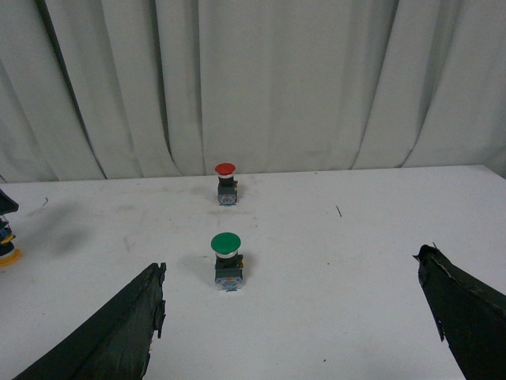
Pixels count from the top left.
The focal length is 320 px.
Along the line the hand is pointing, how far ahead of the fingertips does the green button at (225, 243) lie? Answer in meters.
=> 0.239 meters
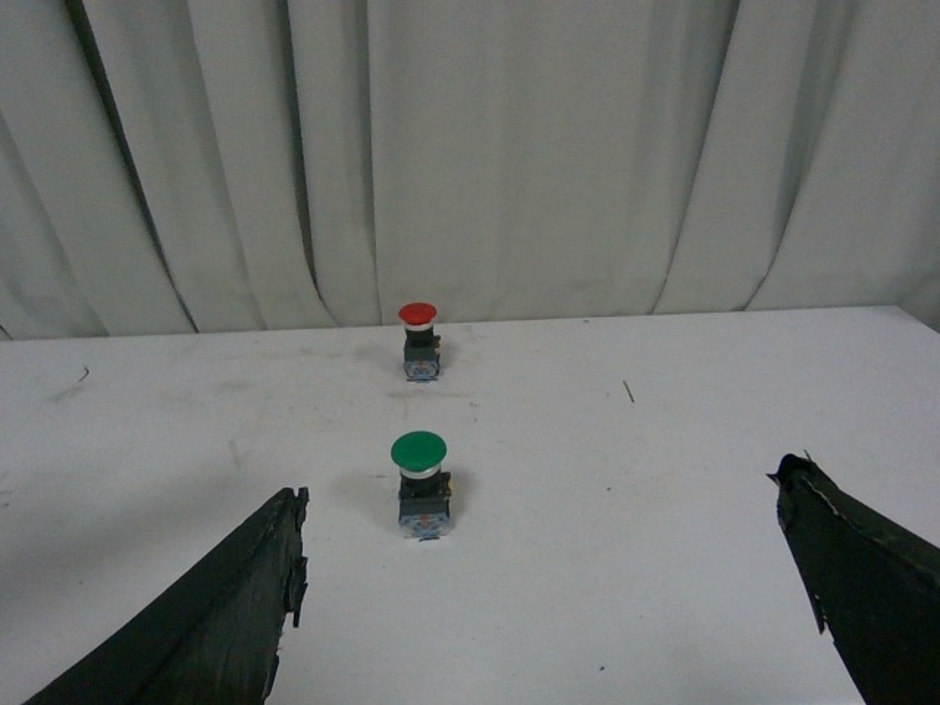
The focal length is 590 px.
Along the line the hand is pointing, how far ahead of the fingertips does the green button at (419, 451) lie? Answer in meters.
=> 0.239 meters
